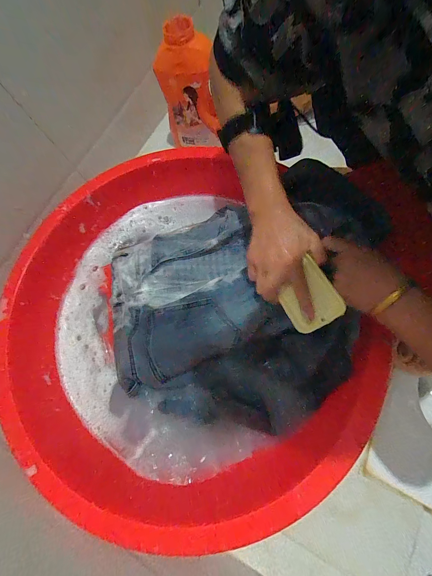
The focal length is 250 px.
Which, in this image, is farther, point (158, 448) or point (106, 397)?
point (106, 397)

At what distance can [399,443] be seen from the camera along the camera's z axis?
49.1 centimetres

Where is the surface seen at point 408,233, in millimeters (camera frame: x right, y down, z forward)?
(212, -61, 274)

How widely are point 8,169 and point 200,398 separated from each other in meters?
0.558

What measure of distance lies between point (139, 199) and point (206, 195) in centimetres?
15.2

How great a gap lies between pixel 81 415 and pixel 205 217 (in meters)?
0.480

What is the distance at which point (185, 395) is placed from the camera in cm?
45.5

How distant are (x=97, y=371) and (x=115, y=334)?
0.078 meters

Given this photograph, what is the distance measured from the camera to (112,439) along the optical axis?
1.504 ft

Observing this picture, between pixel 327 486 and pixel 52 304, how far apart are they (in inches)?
22.46

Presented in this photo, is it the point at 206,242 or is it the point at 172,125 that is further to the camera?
the point at 172,125

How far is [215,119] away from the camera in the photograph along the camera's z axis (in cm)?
58.9

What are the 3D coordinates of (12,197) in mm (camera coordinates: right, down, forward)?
(-401, -179, 492)

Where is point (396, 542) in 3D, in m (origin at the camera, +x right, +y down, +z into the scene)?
(0.305, 0.430, 0.427)

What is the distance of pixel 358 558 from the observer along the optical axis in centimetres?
42.3

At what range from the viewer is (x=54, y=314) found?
52.4cm

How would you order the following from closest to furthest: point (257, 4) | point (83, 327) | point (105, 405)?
point (257, 4) → point (105, 405) → point (83, 327)

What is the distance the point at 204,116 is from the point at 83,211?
352 millimetres

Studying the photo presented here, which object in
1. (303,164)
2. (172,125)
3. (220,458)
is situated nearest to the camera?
(303,164)

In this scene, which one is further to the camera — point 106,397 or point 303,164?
point 106,397

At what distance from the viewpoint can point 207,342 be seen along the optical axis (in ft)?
1.407

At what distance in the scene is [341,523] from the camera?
1.438ft

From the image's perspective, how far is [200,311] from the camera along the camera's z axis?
0.408 metres
